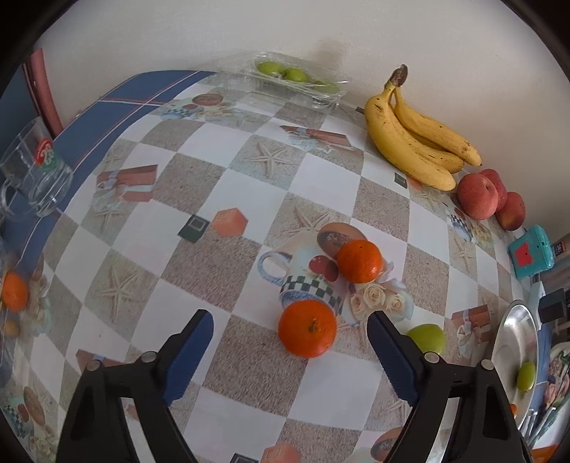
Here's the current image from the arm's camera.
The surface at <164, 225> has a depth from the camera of 17.3 cm.
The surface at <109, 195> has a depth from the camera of 17.5 cm.
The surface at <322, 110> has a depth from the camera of 29.2 cm.
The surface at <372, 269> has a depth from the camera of 15.8 cm.
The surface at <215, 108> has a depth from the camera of 25.3 cm.
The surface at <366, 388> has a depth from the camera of 14.5 cm.
